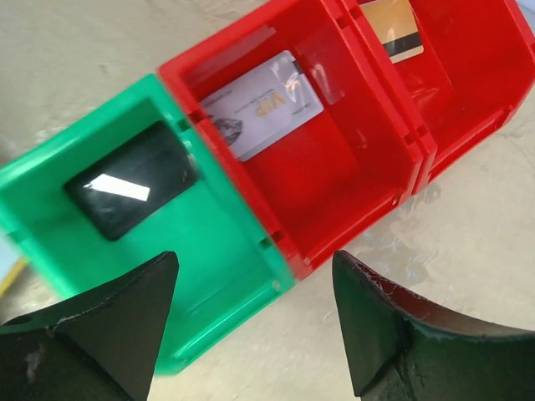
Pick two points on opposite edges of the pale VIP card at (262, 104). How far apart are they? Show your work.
Real size ~ 5.9 cm
Opposite edges: (244, 75), (282, 136)
Size in pixels = sqrt((282 - 244)**2 + (136 - 75)**2) = 72 px
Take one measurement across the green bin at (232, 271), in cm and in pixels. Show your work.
Real size ~ 17.5 cm
Opposite edges: (64, 131), (215, 342)
Size in pixels = sqrt((215 - 64)**2 + (342 - 131)**2) = 259 px
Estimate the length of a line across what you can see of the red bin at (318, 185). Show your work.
Real size ~ 17.6 cm
Opposite edges: (238, 21), (372, 222)
Size in pixels = sqrt((372 - 238)**2 + (222 - 21)**2) = 242 px
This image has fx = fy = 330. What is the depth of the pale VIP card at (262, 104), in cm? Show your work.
Depth = focal length * real size / size in pixels = 330 * 5.9 / 72 = 27.0 cm
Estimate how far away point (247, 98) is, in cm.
26.9
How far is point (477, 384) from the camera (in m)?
0.051
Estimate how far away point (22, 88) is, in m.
0.244
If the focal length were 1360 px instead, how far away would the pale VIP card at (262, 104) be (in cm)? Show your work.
Depth = focal length * real size / size in pixels = 1360 * 5.9 / 72 = 111.4 cm
